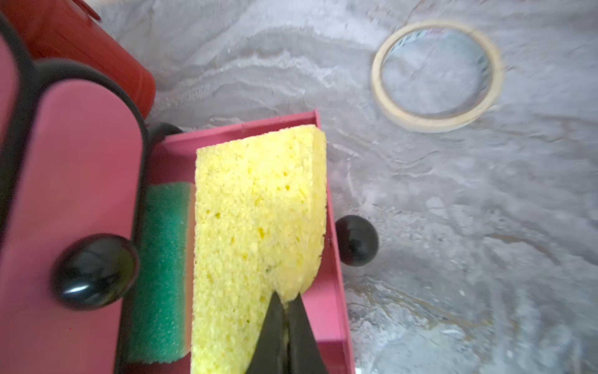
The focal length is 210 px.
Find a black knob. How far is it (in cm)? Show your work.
Position in the image: (96, 268)
Opposite edges: (79, 240), (110, 303)
Span in pixels = √((110 − 79)² + (303 − 240)²) = 70 px
Real span ≈ 3.0 cm
Distance = focal length × real span / span in pixels = 210 × 3.0 / 70 = 9.0 cm
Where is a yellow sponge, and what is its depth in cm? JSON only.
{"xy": [260, 177], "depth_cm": 10.2}
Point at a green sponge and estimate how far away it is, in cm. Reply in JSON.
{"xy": [160, 326], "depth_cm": 14.1}
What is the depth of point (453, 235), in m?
0.149
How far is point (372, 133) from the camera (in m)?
0.179
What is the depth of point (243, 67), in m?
0.225
